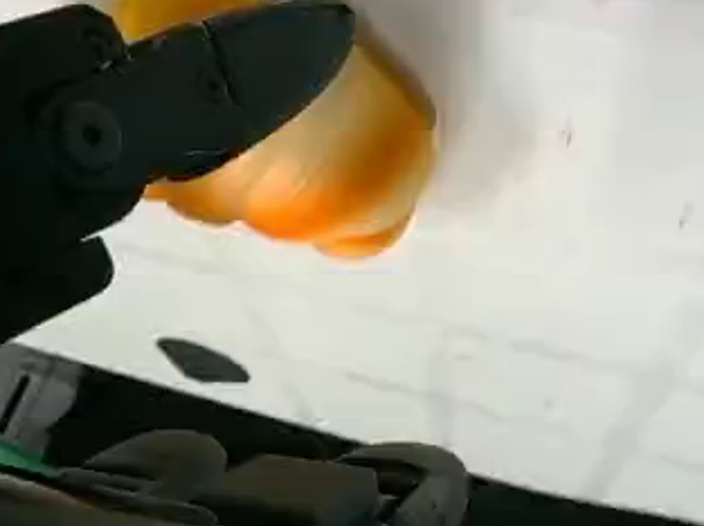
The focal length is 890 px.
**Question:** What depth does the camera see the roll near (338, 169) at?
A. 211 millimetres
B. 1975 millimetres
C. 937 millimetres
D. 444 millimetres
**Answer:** A

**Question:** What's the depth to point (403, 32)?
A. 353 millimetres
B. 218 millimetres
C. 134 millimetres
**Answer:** B

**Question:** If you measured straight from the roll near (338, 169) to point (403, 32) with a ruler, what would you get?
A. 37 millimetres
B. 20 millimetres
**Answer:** A

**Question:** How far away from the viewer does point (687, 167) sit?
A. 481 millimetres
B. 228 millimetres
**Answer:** B

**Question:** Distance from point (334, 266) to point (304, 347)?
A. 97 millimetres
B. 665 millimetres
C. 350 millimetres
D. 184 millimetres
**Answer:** A

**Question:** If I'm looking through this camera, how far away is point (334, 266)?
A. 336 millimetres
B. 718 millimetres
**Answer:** A

